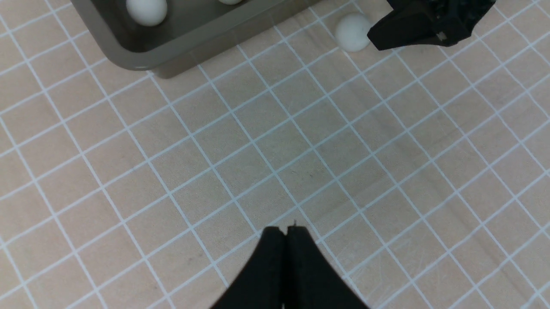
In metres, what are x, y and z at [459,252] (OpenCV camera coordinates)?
(0.176, 0.091, 0.378)

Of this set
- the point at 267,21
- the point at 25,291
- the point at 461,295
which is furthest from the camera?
the point at 267,21

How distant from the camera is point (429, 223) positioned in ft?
1.258

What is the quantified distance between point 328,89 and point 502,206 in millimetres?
213

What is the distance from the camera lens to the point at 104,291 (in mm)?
341

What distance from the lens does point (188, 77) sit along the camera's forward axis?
1.327ft

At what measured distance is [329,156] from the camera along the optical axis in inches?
15.51

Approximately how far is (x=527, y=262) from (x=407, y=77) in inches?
8.74

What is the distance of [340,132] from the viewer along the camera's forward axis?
1.319 feet

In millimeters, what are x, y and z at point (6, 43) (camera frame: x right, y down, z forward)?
(-278, -119, 399)

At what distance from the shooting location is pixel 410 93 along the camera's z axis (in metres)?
0.422

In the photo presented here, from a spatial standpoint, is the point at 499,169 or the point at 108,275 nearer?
the point at 108,275

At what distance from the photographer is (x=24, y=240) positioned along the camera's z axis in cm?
34.7

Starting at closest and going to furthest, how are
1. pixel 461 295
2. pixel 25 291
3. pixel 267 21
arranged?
pixel 25 291 → pixel 461 295 → pixel 267 21

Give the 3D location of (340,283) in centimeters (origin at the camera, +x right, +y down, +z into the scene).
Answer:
(1.4, 2.7, 8.4)

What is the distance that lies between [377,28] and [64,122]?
0.307m

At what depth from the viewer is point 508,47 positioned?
44.9 centimetres

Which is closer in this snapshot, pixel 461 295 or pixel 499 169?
pixel 461 295

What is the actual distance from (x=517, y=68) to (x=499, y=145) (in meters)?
0.101

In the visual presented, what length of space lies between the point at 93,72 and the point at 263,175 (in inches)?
8.02

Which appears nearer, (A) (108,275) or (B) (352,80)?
(A) (108,275)

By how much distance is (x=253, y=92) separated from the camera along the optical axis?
406mm

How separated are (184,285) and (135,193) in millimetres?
97
